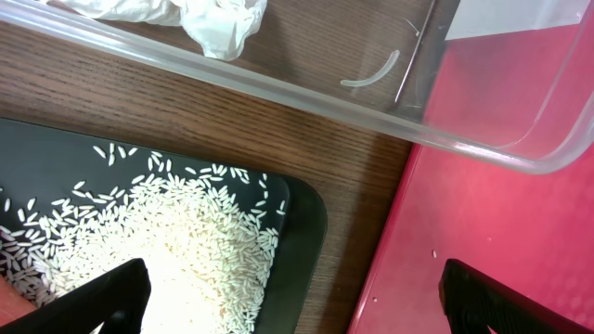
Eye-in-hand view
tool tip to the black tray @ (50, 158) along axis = 62 millimetres
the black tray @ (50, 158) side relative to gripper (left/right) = left
